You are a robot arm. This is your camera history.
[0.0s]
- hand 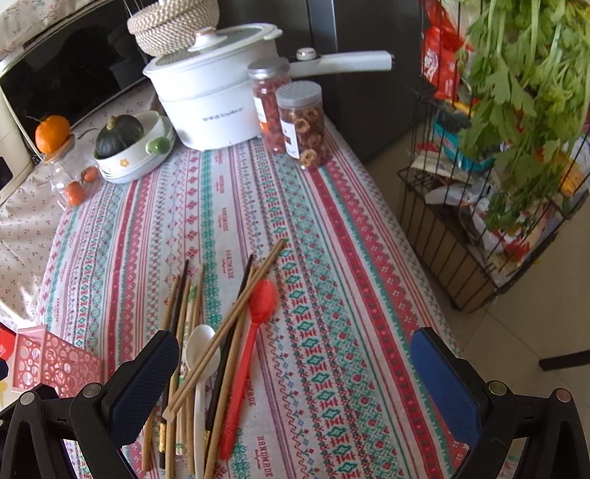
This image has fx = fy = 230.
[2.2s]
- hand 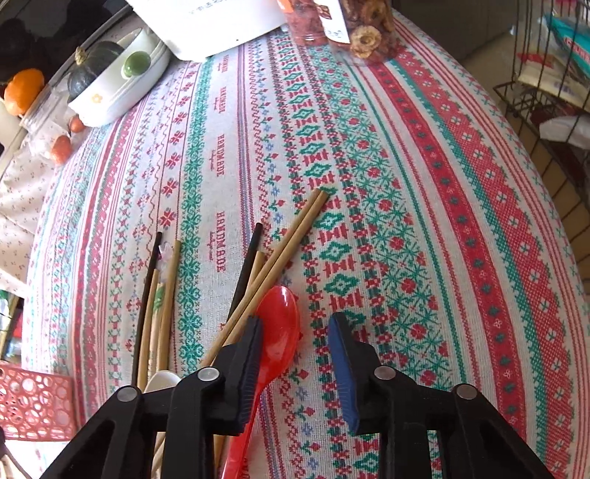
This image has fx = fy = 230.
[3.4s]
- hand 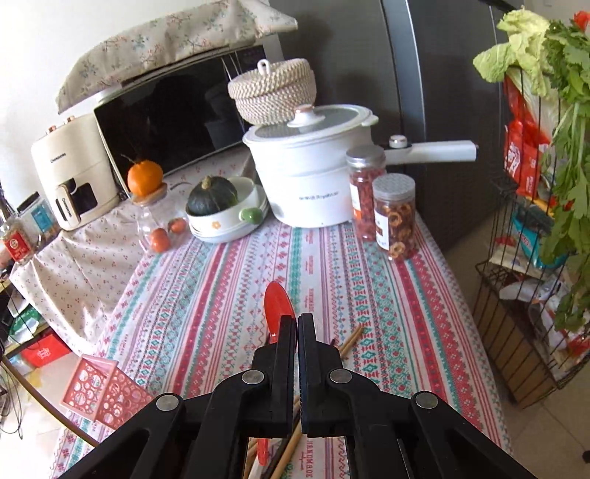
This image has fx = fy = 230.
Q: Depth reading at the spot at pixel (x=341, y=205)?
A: Approx. 46.0cm
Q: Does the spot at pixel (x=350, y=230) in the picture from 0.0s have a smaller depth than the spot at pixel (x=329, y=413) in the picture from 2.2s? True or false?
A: False
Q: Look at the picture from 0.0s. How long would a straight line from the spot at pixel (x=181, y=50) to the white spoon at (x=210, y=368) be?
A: Approx. 50.7cm
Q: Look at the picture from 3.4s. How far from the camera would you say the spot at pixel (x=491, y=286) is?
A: Approx. 42.1cm
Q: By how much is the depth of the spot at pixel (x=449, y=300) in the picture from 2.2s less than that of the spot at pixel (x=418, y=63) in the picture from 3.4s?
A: 31.0cm
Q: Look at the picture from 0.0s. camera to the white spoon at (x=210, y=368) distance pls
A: Approx. 24.2cm
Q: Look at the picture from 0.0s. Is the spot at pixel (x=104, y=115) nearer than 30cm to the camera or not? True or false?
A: False
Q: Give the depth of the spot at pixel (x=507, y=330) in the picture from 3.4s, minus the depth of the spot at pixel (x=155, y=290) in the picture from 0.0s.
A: 6.9cm
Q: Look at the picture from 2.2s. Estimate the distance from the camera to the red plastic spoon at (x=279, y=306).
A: Approx. 12.7cm
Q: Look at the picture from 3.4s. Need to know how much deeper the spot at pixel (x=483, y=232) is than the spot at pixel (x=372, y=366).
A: Approx. 52.4cm
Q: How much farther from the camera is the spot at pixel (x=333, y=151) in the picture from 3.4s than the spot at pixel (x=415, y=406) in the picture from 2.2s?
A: 33.7cm
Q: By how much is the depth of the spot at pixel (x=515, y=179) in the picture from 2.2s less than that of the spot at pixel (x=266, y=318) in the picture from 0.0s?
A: 15.7cm
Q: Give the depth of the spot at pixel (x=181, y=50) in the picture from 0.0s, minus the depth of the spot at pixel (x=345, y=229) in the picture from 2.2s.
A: 22.2cm
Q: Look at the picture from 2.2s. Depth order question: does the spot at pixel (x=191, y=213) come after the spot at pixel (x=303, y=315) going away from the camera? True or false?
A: True
